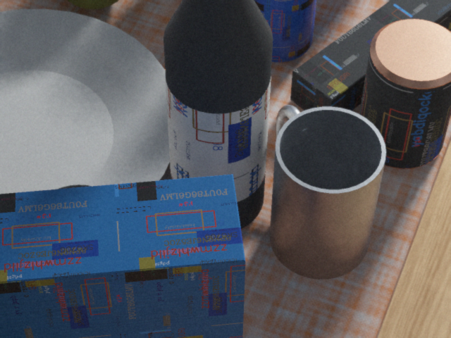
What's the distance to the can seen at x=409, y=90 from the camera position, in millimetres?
868 millimetres
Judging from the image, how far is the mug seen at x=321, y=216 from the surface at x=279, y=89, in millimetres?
216 millimetres
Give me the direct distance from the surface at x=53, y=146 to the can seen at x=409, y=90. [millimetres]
303 millimetres
